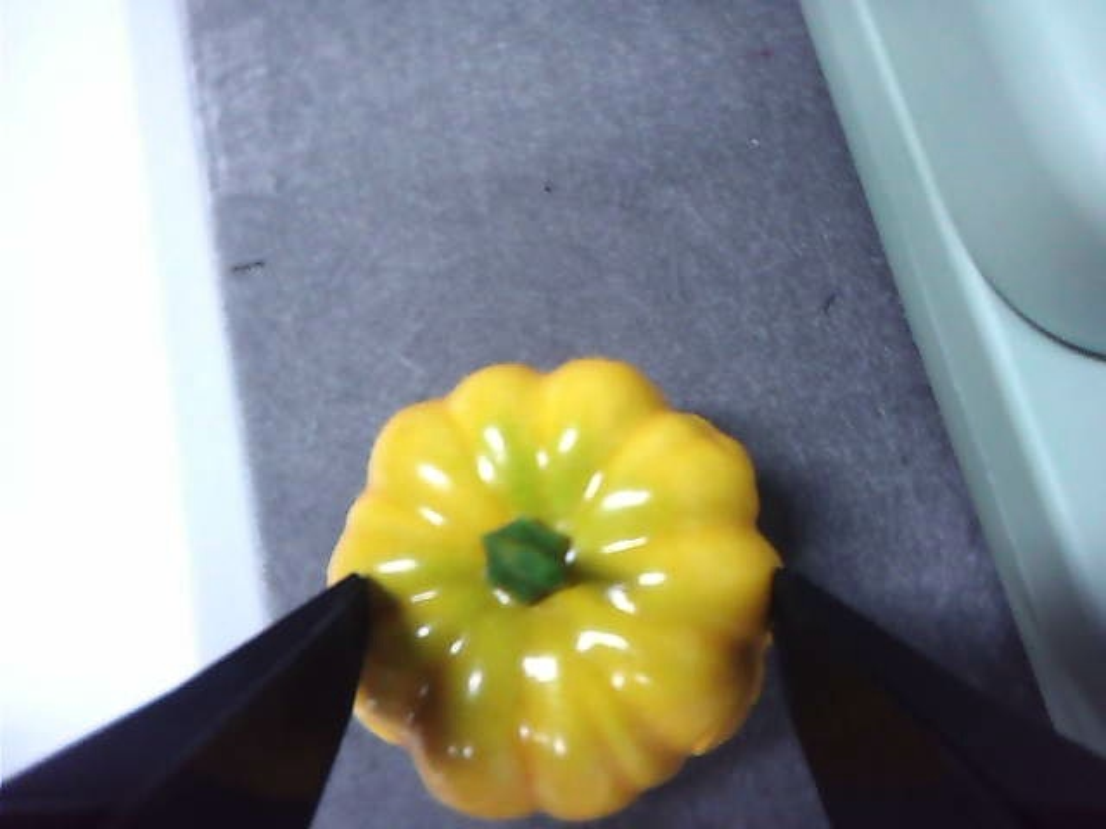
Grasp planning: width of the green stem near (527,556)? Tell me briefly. The breadth of the green stem near (527,556) is about 1.2 cm.
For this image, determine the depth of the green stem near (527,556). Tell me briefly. The camera is separated from the green stem near (527,556) by 11.1 cm.
